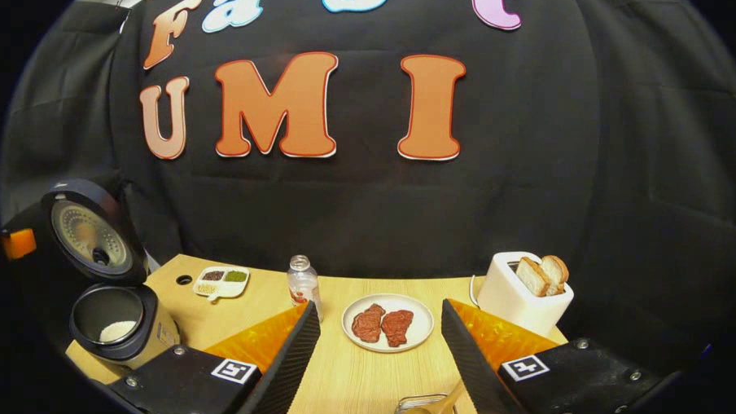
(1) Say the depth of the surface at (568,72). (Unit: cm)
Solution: I'd say 50.3 cm.
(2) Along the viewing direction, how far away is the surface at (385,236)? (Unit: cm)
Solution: It's 71.8 cm away.
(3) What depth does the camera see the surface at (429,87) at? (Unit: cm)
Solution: Approximately 56.2 cm.
